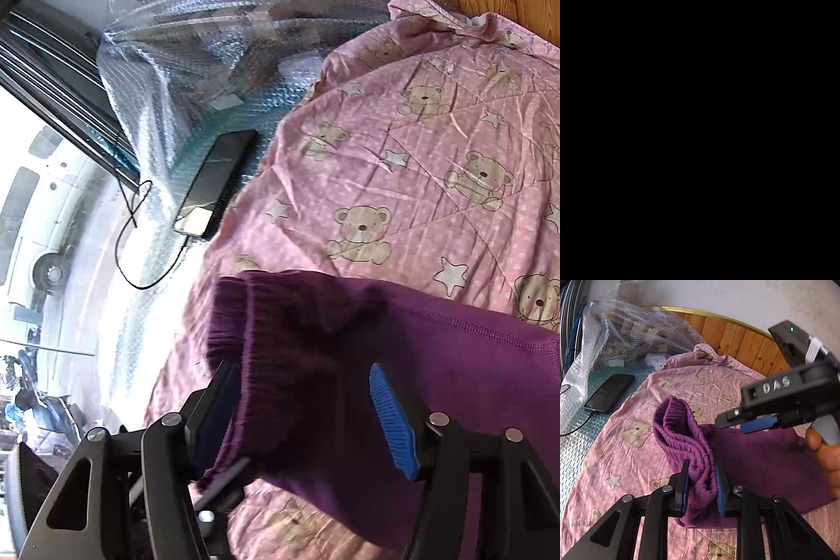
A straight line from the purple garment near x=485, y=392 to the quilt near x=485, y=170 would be 19 cm long.
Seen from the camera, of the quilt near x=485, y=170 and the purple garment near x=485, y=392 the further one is the quilt.
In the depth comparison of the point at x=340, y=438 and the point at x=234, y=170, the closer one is the point at x=340, y=438.
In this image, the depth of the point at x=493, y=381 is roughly 13 cm.
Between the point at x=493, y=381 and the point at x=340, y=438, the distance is 11 cm.
